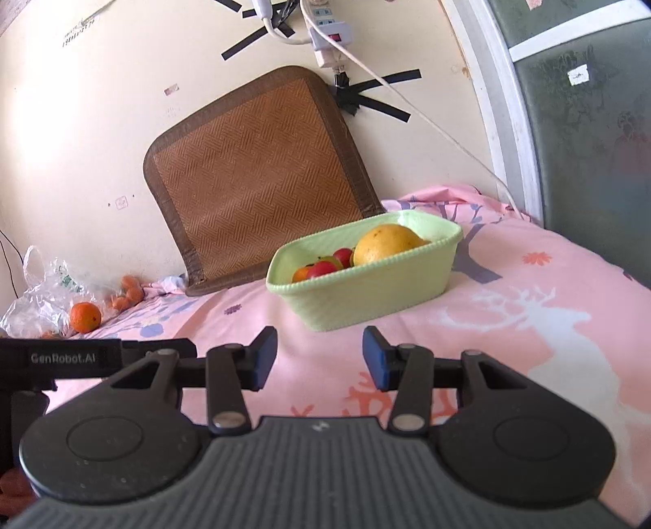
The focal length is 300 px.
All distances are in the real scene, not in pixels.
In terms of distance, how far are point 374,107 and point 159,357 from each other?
0.52 meters

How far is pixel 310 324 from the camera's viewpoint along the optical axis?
0.25m

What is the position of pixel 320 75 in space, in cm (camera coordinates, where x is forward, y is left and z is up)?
(46.2, -0.5, 32.4)

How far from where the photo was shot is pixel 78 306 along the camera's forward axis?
453 mm

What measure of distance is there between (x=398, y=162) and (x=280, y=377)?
1.421 feet

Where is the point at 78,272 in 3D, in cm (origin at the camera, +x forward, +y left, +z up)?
(51.9, 52.9, -2.5)

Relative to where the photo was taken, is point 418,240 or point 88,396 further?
point 418,240

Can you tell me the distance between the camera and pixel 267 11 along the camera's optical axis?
355 mm

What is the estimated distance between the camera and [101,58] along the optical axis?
441mm

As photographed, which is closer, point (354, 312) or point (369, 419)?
point (369, 419)

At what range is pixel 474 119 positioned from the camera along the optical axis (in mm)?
474

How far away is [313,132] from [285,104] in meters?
0.07

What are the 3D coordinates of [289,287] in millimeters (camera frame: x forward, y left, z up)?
(224, 21, -19)

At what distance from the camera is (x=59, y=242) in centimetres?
58.8

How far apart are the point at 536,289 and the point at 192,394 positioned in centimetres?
28.8

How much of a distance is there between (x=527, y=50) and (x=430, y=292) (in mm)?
387

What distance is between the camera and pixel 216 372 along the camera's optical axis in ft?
0.25

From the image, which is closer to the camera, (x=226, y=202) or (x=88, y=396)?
(x=88, y=396)

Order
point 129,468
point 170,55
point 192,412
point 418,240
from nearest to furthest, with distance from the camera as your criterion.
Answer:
point 129,468 < point 192,412 < point 418,240 < point 170,55

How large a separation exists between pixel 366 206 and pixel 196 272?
1.152 feet

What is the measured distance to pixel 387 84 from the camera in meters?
0.36

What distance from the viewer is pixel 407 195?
0.52 metres

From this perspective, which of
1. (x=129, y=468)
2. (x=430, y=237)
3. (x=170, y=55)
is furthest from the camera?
(x=170, y=55)
